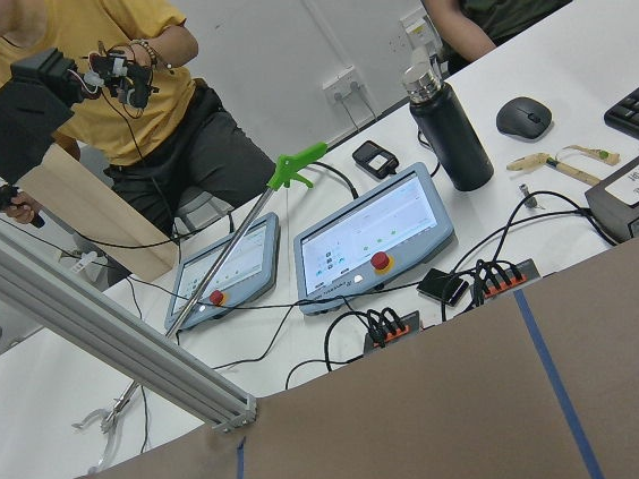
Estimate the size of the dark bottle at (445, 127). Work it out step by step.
True size ~ 23.0 cm
Edge pixels: (412, 65), (478, 187)
Size in pixels = sqrt((478 - 412)**2 + (187 - 65)**2) = 139 px
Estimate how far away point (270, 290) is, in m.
1.05
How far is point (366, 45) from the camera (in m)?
2.29
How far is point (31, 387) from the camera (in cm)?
142.1
